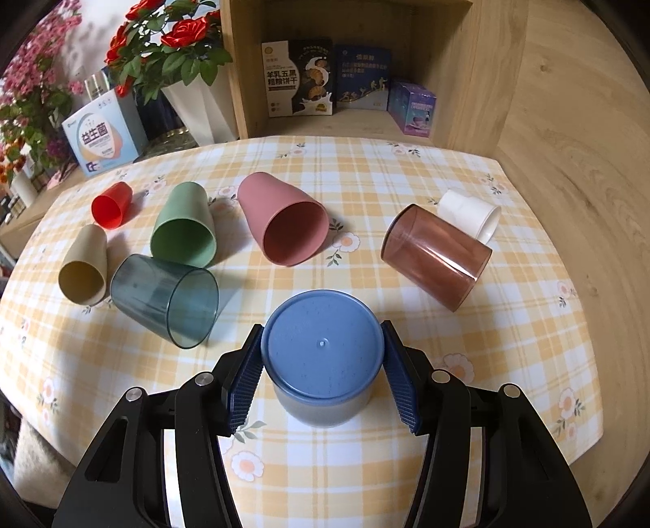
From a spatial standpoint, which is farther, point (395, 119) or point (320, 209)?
point (395, 119)

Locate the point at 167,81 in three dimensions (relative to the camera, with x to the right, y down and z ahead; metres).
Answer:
(-0.279, -0.343, 0.294)

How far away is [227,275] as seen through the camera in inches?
9.76

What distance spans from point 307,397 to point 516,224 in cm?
39.7

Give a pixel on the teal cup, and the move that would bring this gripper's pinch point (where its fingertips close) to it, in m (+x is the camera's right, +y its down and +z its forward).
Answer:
[167,299], offset (-0.111, -0.016, 0.026)

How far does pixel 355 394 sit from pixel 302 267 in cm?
17.4

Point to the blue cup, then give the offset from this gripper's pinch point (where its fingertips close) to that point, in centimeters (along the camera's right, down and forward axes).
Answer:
[322, 358], offset (-0.1, -0.1, -3.1)

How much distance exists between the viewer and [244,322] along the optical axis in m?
0.217

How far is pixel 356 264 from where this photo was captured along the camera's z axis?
0.839 feet

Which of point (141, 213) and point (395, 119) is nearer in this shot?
point (141, 213)

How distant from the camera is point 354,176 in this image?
1.158 ft

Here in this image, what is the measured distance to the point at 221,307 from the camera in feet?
0.742

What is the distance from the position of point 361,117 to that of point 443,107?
0.751 ft

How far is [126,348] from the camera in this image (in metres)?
0.193

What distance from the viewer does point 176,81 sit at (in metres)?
0.304

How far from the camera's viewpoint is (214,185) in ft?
1.143

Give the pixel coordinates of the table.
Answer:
[406, 171]

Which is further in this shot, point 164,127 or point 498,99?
point 164,127

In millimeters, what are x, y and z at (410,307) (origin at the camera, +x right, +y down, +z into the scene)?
(84, 36, 225)

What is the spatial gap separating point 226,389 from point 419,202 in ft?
1.072
